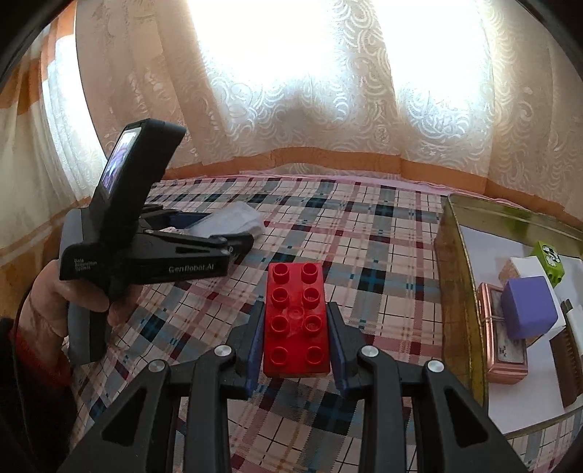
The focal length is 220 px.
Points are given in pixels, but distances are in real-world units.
Between pixel 141,238 and pixel 331,87, the distance is 0.281 metres.
Between pixel 141,176 and pixel 304,257, the distance is 0.150 metres.
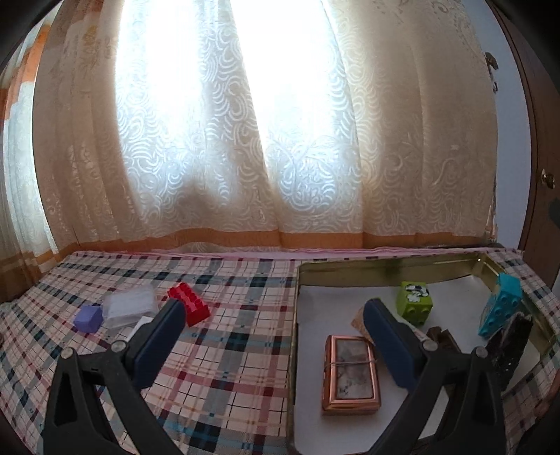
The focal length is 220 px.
Between pixel 337,362 and pixel 273,59, the distance is 0.367 metres.
Between pixel 340,400 and pixel 266,228, the distance is 0.286 metres.
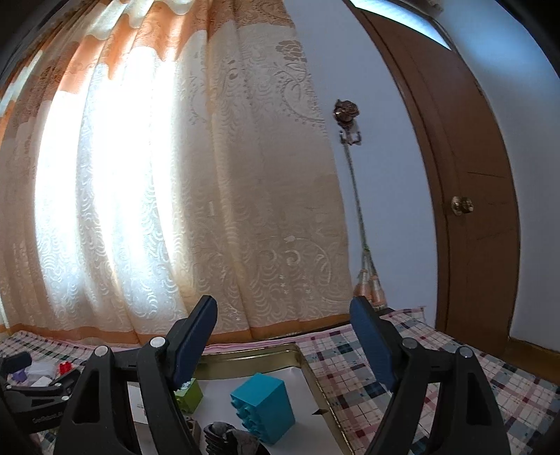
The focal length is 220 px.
Between pixel 130,172 and pixel 345,327, the distance is 0.492 metres.
Between pixel 336,299 and pixel 241,359, the distance is 0.215 metres.
